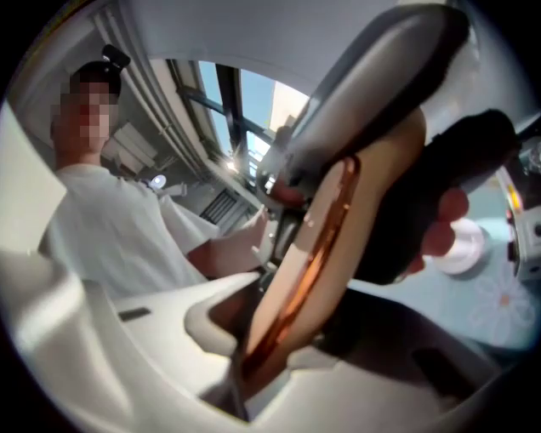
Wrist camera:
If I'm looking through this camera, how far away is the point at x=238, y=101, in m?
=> about 1.30 m
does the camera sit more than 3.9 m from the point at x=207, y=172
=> yep
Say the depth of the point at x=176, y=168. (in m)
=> about 4.33 m
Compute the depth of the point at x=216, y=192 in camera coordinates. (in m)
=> about 5.24 m
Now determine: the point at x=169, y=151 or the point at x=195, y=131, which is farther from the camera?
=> the point at x=169, y=151
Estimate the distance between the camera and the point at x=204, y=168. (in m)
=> about 4.67 m
